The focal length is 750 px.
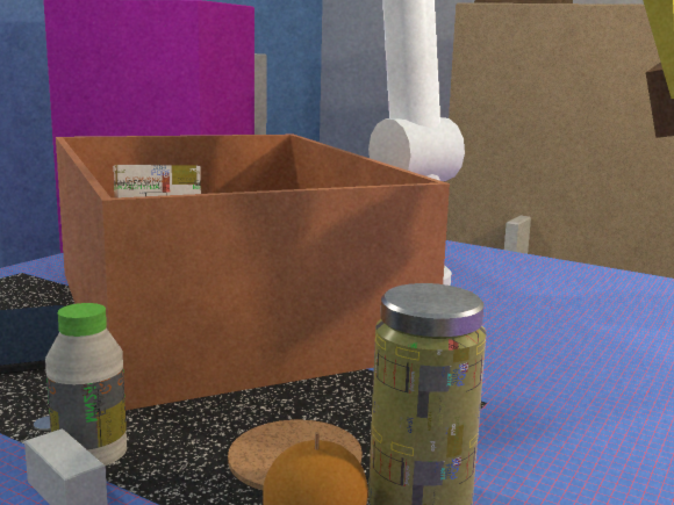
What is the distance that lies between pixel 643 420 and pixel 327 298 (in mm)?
283

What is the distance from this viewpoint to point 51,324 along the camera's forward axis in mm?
764

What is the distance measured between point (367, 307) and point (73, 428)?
268 mm

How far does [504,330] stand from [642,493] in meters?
0.309

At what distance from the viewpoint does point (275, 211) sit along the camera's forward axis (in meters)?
0.617

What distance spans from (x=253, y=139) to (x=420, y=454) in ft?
2.115

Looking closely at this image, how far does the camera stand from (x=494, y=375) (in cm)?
68.3

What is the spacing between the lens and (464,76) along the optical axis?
1869 mm

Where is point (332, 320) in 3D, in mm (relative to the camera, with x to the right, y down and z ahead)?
(-3, 61, 665)

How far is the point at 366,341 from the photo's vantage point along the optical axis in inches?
26.97

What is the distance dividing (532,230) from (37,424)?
147.4 centimetres

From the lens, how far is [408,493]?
1.467 feet

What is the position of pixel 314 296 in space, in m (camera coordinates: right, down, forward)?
(-0.019, 0.038, 0.651)

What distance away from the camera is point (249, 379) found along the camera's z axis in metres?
0.646

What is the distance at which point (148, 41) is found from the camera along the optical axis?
8.271 feet

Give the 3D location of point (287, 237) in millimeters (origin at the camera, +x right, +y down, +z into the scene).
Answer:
(-41, -13, 627)

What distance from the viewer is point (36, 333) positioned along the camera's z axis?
0.740 meters

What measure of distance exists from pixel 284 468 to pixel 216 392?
0.708 feet
